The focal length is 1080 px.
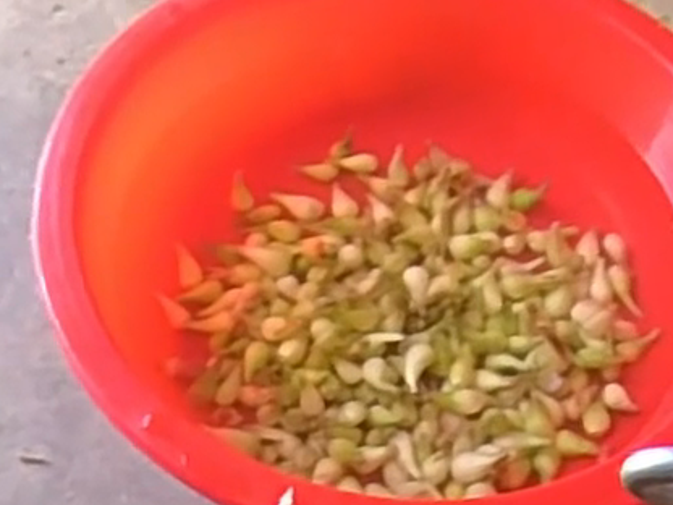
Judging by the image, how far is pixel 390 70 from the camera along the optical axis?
98.0cm

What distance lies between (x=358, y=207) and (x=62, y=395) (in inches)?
11.90

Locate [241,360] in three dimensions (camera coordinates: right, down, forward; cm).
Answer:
(-7.6, 8.7, 85.6)

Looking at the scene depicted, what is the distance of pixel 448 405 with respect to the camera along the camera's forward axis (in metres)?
0.85

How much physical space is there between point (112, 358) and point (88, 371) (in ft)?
0.06

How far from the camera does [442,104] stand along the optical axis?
98.7 centimetres

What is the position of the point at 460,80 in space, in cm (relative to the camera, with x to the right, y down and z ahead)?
(10.9, -15.1, 98.1)

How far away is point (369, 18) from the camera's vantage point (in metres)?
0.97

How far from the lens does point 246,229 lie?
939 millimetres

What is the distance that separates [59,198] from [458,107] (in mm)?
377

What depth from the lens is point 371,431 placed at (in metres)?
0.83

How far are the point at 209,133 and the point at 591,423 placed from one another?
1.309ft

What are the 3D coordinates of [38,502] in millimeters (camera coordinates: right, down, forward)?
(-235, 197, 822)

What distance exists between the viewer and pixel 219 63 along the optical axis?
93.6cm

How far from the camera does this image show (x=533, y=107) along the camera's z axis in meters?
0.98

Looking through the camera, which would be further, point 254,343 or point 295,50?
point 295,50

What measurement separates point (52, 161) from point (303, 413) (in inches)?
10.71

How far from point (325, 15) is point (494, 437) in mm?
394

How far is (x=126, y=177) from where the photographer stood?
0.89 metres
